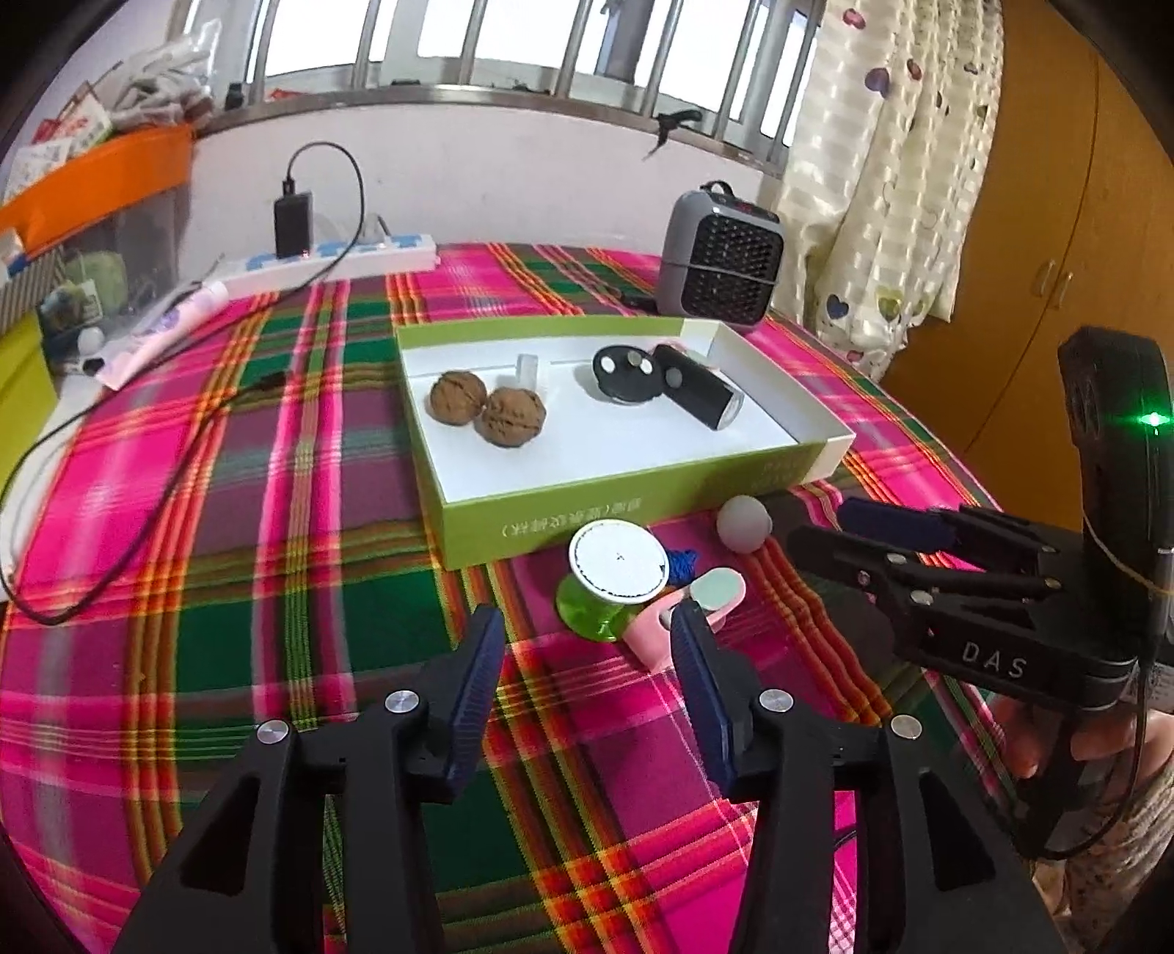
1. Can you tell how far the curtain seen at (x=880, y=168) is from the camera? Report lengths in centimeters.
50
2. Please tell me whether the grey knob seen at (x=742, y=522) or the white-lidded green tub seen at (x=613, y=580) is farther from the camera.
grey knob
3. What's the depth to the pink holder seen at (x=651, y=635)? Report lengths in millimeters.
145
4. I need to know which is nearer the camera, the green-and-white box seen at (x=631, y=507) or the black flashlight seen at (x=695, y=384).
green-and-white box
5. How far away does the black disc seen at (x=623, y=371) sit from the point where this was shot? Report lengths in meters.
0.27
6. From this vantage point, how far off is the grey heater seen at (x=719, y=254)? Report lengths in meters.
0.34
